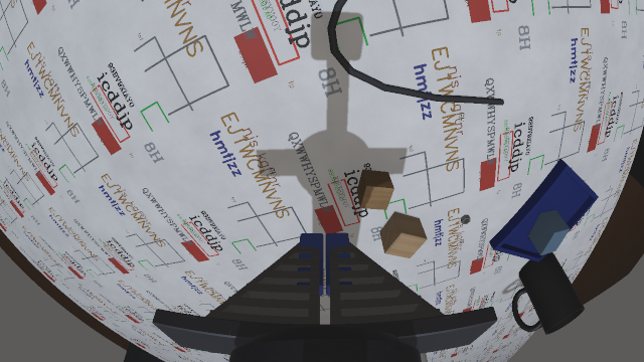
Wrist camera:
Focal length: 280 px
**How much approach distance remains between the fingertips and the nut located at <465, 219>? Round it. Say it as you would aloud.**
eleven centimetres

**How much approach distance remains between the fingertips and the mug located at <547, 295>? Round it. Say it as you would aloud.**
four centimetres

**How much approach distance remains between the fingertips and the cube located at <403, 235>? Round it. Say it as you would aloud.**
eight centimetres

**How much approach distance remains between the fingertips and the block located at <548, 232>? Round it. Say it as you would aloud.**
eight centimetres

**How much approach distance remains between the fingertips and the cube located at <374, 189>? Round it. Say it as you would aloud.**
nine centimetres

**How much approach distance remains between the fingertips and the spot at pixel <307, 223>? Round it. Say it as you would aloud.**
eleven centimetres

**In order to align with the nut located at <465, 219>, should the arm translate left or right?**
right

